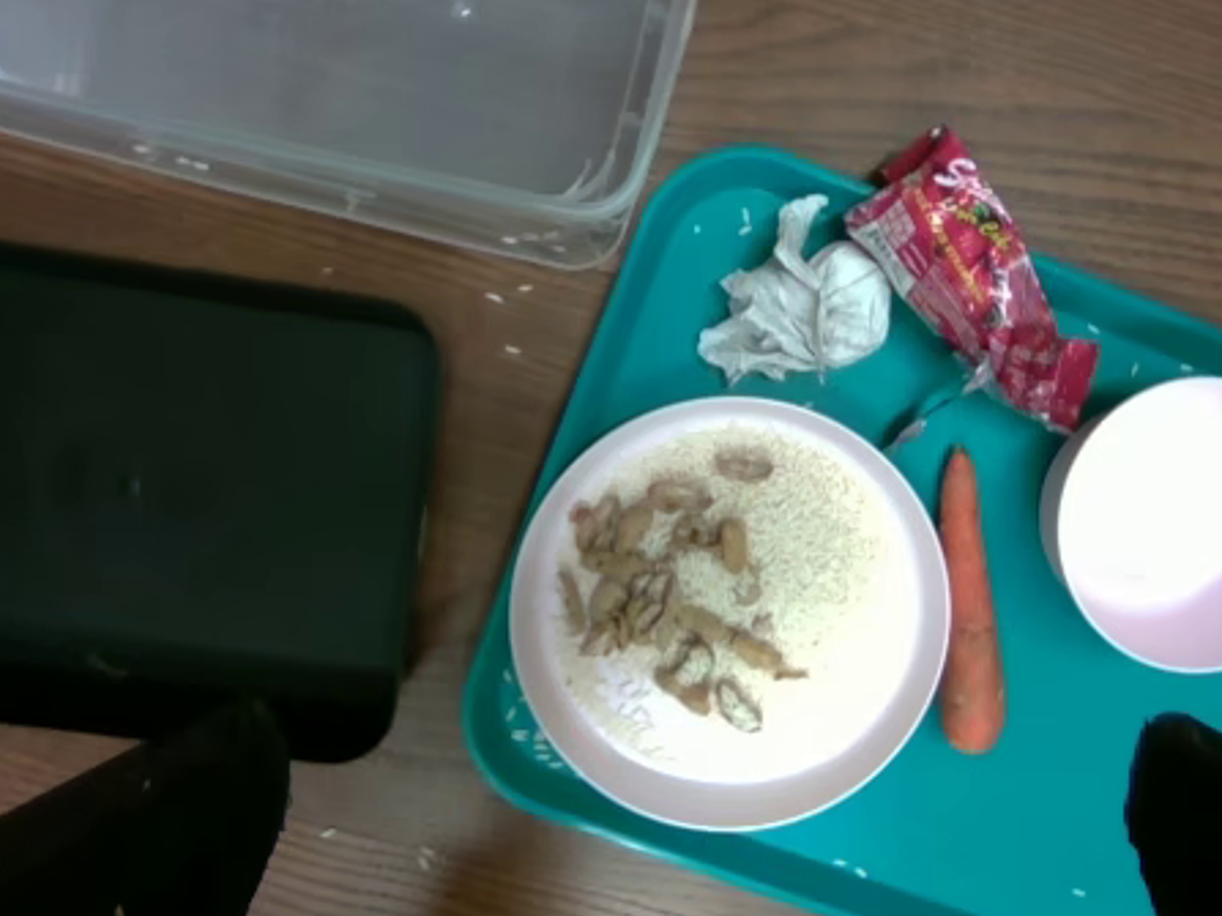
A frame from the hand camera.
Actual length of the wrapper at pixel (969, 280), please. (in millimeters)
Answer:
134 mm
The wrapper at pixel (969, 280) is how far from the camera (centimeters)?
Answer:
36.4 cm
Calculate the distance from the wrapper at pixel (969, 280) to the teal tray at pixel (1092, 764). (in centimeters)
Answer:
23.1 cm
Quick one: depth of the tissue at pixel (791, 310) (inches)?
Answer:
14.2 in
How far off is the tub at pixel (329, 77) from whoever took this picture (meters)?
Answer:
0.375 m
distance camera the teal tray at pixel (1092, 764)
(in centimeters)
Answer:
40.7 cm
